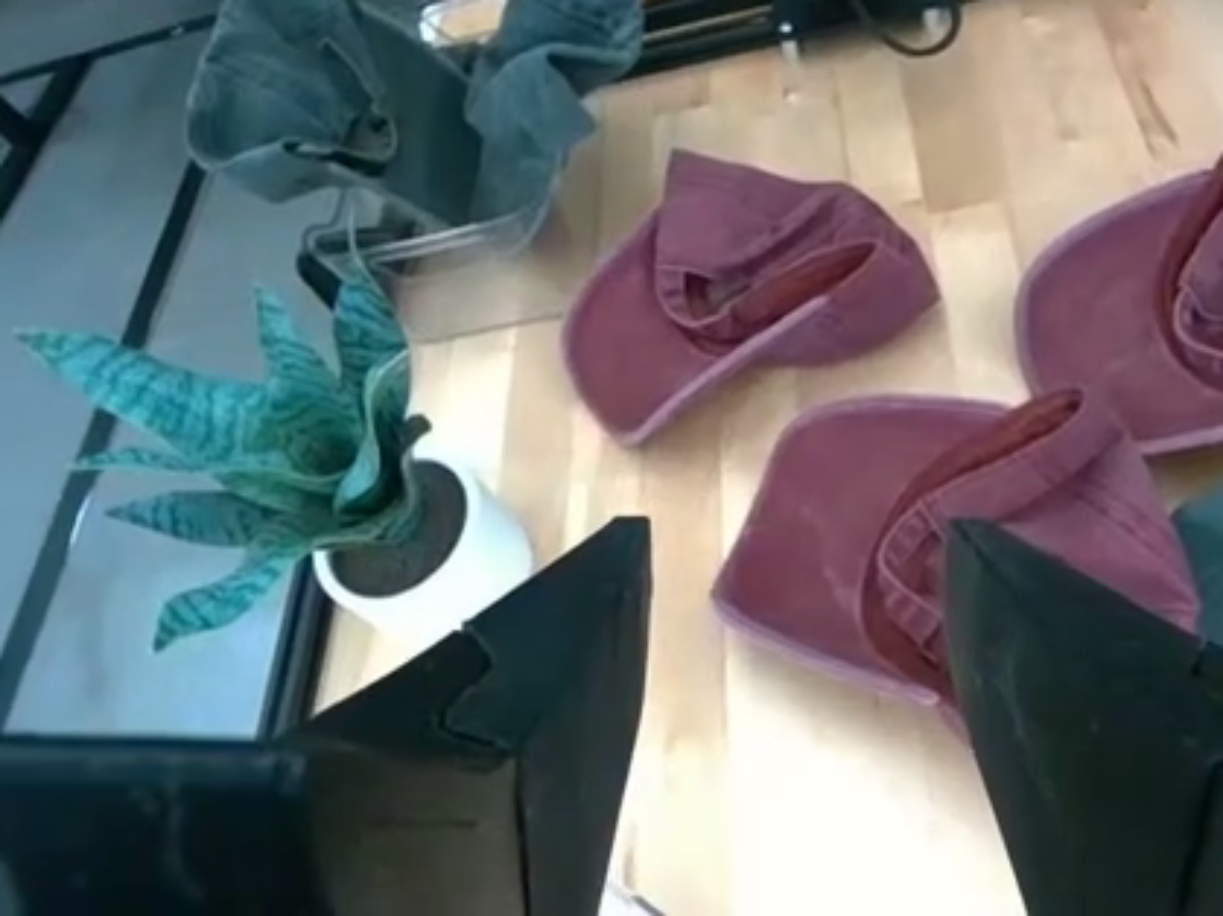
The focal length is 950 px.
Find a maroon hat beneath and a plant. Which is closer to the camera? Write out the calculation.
Maroon hat beneath: pixel (769, 272), depth ≈ 59.4 cm
Plant: pixel (302, 439), depth ≈ 43.2 cm
Depths: 43.2 < 59.4
Answer: plant
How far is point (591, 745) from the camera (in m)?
0.078
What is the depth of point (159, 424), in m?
0.411
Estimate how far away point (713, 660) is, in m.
0.490
